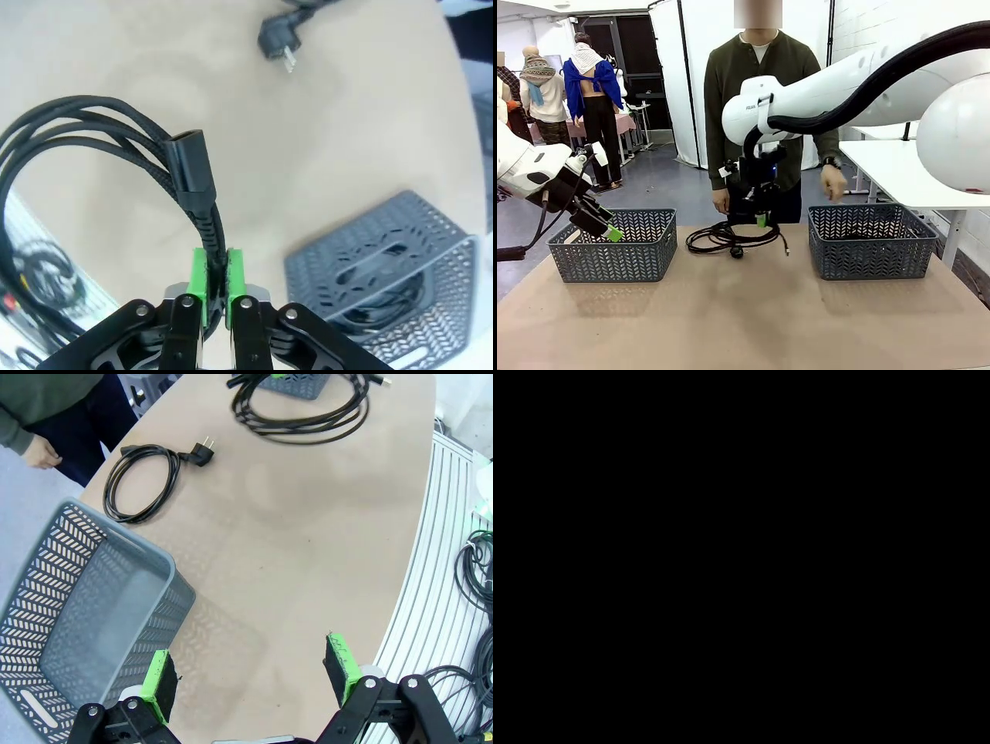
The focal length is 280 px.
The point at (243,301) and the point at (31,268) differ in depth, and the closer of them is the point at (243,301).
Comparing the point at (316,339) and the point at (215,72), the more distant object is the point at (215,72).
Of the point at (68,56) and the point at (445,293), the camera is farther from the point at (445,293).
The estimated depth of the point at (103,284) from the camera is thirty-eight centimetres.
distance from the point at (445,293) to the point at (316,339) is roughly forty-two centimetres
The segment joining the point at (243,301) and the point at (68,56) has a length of thirty centimetres.
